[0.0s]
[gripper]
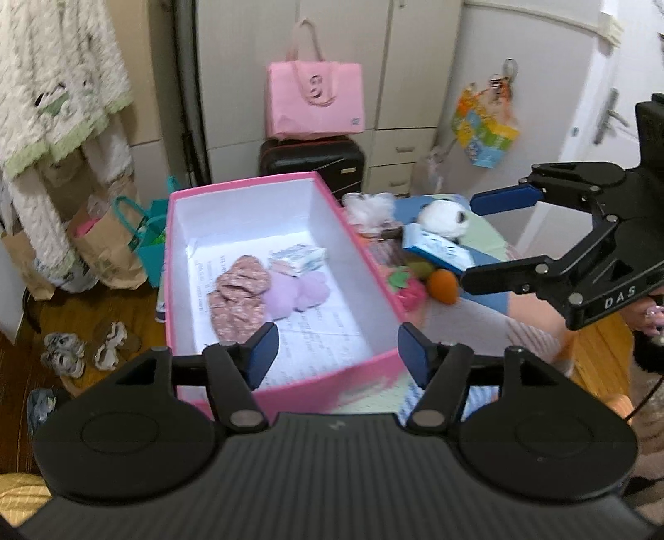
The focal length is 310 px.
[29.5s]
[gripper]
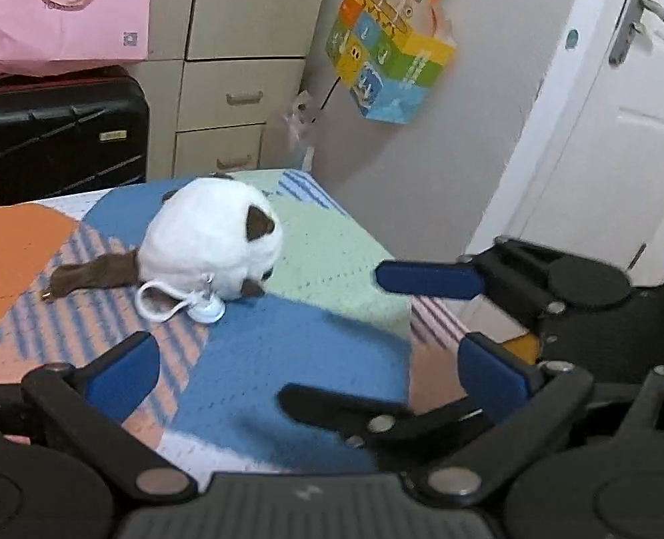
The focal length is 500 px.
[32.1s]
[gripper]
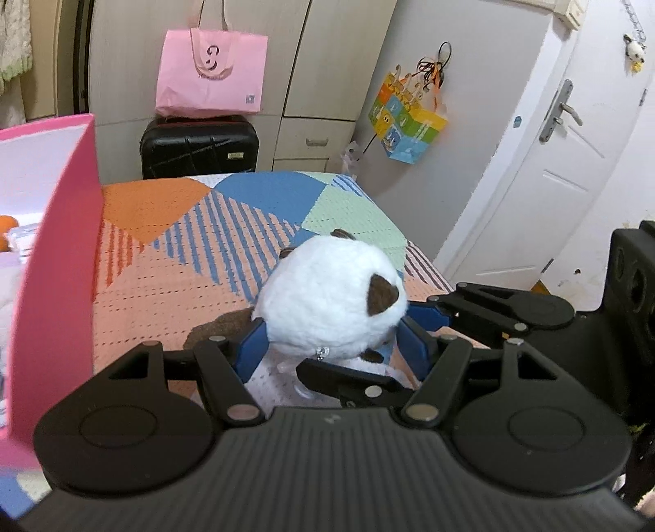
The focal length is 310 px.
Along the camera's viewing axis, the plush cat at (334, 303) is 14.4 cm out.
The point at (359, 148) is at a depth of 125.5 cm.
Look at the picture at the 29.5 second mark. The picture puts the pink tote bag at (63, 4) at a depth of 65.7 cm.
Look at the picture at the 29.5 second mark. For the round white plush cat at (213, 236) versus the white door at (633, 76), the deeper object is the white door.
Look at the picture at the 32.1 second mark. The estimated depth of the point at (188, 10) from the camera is 61.6 cm.
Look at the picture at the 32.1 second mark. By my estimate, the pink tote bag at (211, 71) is 70.7 cm from the camera.
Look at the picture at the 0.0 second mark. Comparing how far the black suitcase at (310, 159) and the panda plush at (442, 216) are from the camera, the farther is the black suitcase.
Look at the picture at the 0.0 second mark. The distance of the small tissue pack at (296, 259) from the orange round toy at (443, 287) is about 20.2 cm.
